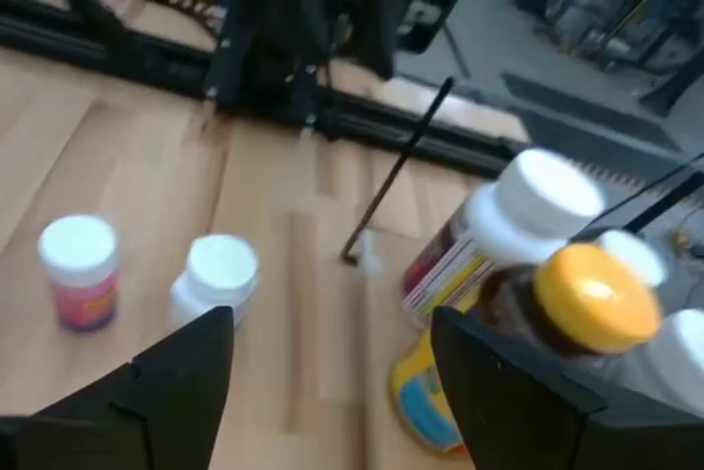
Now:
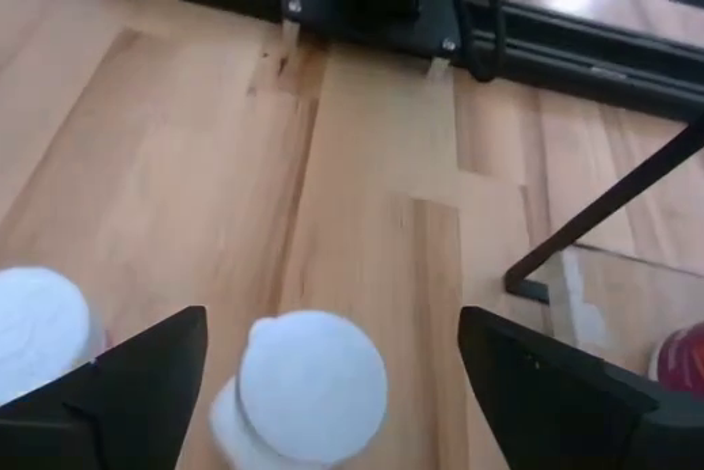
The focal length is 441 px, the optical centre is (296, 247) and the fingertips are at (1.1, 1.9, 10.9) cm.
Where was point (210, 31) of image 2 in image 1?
[155, 104]
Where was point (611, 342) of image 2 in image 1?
[385, 276]
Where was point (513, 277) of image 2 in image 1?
[344, 253]
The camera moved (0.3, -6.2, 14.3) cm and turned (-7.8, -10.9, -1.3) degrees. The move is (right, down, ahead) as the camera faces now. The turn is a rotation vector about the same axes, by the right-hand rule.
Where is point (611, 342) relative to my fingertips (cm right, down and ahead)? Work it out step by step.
In image 1: (385, 276)
Lens distortion: small
Corrected for the turn = (385, 276) rotated by (7.8, 10.9, 1.3) degrees = (477, 219)
Shift in x = 477 - 611 = -134 px
Pixels from centre = 477 - 296 = 181 px
Depth = (focal length × move right - pixels from centre × move ahead) / shift = (441 × 0.3 - 181 × 14.3) / (-134) = (132.3 - 2588.3) / (-134) = -2456 / (-134) = 18.3 cm
Right of the camera ≈ 13.2 cm
Down from the camera ≈ 4.0 cm
From the fingertips = (right, down, depth) - fingertips = (13.2, 4.0, 18.3) - (1.1, 1.9, 10.9) = (12.1, 2.1, 7.4) cm
Between the fingers? no
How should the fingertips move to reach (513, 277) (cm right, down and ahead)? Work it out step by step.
In image 1: (344, 253)
Lens distortion: small
Corrected for the turn = (344, 253) rotated by (7.8, 10.9, 1.3) degrees = (433, 194)
Shift in y = 194 - 277 = -83 px
Pixels from centre = 194 - 247 = -53 px
Depth = (focal length × move down - pixels from centre × move ahead) / shift = (441 × (-6.2) - (-53) × 14.3) / (-83) = (-2734.2 - (-757.9)) / (-83) = -1976.3 / (-83) = 23.8 cm
Right of the camera = (x - centre x) × depth / focal length = (513 - 296) × 23.8 / 441 = 11.7 cm
Down from the camera = (y - centre y) × depth / focal length = (277 - 247) × 23.8 / 441 = 1.6 cm
From the fingertips = (right, down, depth) - fingertips = (11.7, 1.6, 23.8) - (1.1, 1.9, 10.9) = (10.6, -0.3, 12.9) cm
Between the fingers? no
